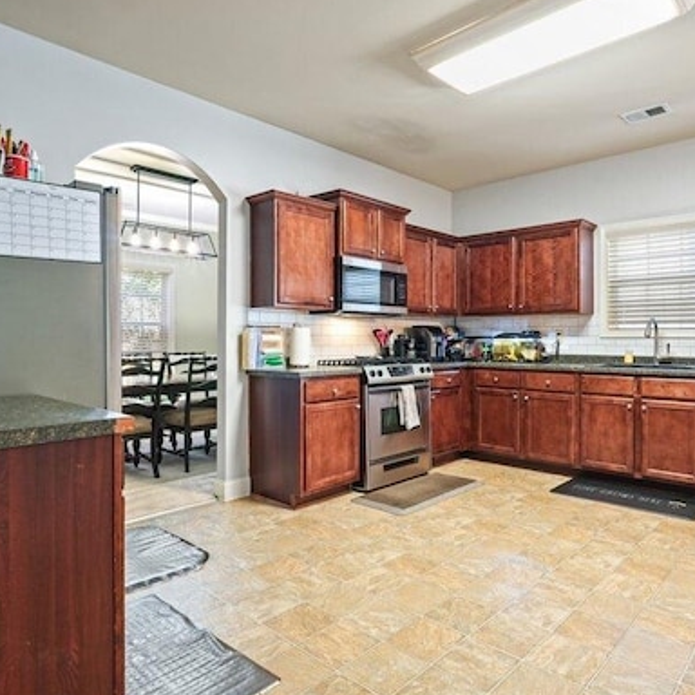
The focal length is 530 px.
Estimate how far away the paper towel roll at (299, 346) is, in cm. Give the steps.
Edge pixels: (299, 324), (299, 367)
Actual size ≈ 33.9 cm
Size in pixels = 367 − 324 = 43 px
Depth = focal length × actual size / size in pixels = 530 × 33.9 / 43 = 417.8 cm
